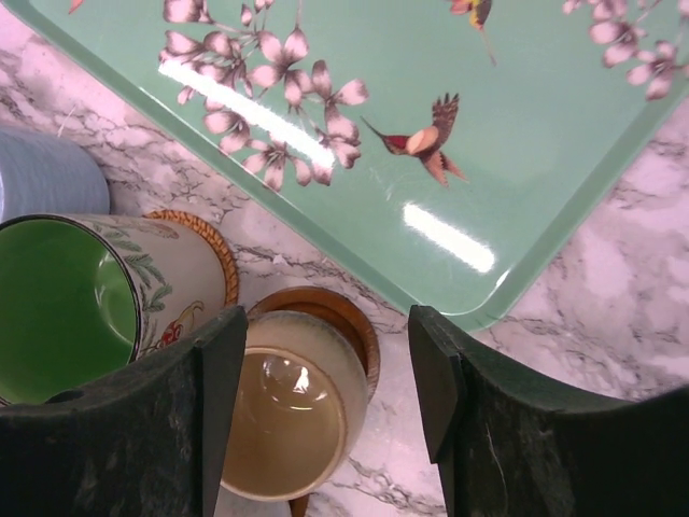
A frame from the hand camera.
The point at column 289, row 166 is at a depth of 30.3 cm.
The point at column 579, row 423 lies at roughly 4.5 cm from the camera.
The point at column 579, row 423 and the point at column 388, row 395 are 28.0 cm apart.
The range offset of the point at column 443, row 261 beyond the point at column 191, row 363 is 20.4 cm.
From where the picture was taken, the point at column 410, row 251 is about 30.0 cm away.
